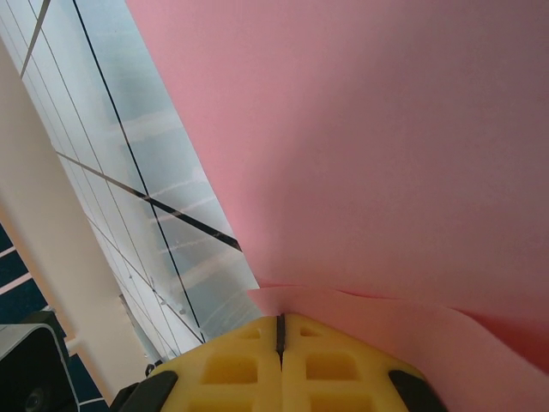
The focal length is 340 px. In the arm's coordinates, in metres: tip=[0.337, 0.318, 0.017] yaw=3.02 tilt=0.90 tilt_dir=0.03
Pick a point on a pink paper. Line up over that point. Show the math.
Pink paper: pixel (475, 373)
Spot straight below the gripper: (296, 324)
Error right in the image ≈ 0.042 m
Error up in the image ≈ 0.028 m (measured parallel to the ground, though from here the point appears below the landing spot)
Image right, in the arm's axes = (cos(yaw), sin(yaw)) = (cos(3.02), sin(3.02)) = (-0.993, 0.121)
Image up, in the arm's axes = (-sin(yaw), cos(yaw)) = (-0.121, -0.993)
Move = error right * image right + error up * image up = 0.042 * (-0.993, 0.121) + 0.028 * (-0.121, -0.993) = (-0.045, -0.023) m
Target = tip + move = (0.337, 0.318) + (-0.045, -0.023) = (0.292, 0.295) m
Length of the move = sqrt((-0.045)^2 + (-0.023)^2) = 0.051 m
Already lined up (within 0.02 m)? 0.051 >= 0.02, so no
